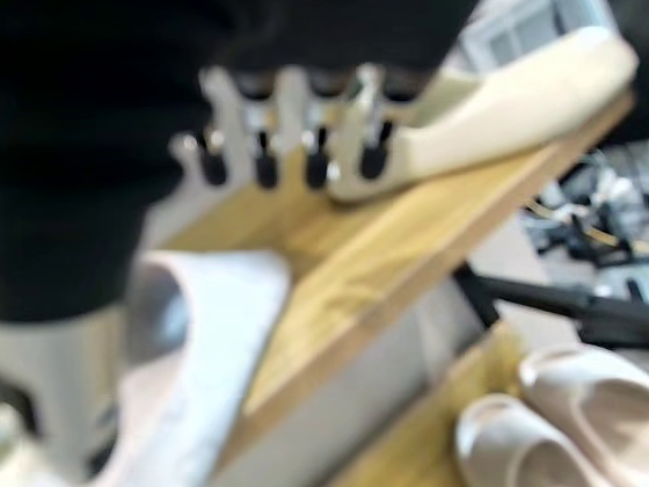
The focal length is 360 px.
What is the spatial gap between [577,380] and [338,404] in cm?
23.6

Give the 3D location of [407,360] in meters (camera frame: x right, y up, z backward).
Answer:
(0.100, -0.142, -0.452)

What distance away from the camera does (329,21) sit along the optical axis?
70 millimetres

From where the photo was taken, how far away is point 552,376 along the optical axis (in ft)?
1.236

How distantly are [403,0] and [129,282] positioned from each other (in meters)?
0.074

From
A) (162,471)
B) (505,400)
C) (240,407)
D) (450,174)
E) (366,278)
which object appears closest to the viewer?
(162,471)

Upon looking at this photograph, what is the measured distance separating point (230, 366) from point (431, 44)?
0.136 meters

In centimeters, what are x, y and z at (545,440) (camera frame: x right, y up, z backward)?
(17.6, -15.7, -30.3)

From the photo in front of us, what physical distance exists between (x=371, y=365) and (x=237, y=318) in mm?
300

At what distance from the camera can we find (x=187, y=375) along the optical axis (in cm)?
14.0

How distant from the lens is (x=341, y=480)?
0.384 metres

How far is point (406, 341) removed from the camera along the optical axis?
1.493 ft

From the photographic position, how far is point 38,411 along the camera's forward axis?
0.067 metres

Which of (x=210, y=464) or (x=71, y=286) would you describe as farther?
(x=210, y=464)

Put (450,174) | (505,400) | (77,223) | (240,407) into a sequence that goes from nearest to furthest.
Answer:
(77,223) < (240,407) < (450,174) < (505,400)

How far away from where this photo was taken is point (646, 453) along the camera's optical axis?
0.296m

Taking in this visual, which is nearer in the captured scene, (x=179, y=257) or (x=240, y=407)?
(x=240, y=407)

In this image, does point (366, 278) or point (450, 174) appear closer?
point (366, 278)

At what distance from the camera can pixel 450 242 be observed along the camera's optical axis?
18.6 centimetres

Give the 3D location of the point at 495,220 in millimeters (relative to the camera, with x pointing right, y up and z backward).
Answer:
(89, 12, -199)

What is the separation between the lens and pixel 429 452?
40.5 cm
